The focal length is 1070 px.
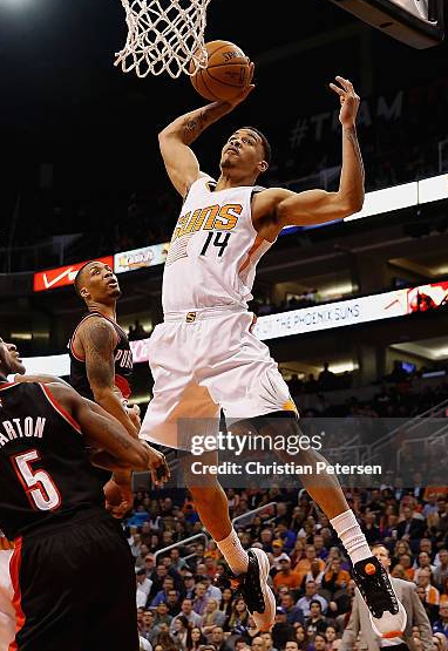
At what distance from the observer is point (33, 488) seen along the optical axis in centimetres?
341

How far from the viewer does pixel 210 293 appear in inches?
191

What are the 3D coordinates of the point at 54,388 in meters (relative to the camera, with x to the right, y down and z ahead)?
(-0.55, 0.21, 3.50)

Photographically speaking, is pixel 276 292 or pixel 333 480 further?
pixel 276 292

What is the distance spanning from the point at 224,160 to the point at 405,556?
19.7 feet

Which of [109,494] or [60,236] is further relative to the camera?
[60,236]

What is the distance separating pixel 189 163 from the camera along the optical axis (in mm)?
5408

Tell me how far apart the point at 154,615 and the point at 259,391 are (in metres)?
7.01

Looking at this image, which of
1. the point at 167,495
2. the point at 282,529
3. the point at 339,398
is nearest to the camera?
the point at 282,529

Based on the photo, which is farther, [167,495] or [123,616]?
[167,495]

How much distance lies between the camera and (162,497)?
54.0 feet

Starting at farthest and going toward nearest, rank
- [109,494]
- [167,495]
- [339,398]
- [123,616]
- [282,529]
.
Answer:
[339,398], [167,495], [282,529], [109,494], [123,616]

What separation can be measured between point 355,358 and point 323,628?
1385 centimetres

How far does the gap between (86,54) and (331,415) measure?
8818 mm

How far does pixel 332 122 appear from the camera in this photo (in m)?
21.1

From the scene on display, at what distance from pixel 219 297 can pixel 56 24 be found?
16.5 meters

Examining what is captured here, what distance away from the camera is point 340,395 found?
20552mm

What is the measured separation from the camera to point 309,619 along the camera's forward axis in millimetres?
9824

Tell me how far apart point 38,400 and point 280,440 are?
4.63 ft

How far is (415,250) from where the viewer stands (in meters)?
21.9

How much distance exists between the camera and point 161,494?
54.7 feet

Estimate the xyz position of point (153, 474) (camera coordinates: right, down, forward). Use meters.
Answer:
(-0.25, 0.53, 3.81)

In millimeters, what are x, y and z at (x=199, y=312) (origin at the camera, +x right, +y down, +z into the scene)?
(-109, -58, 4868)
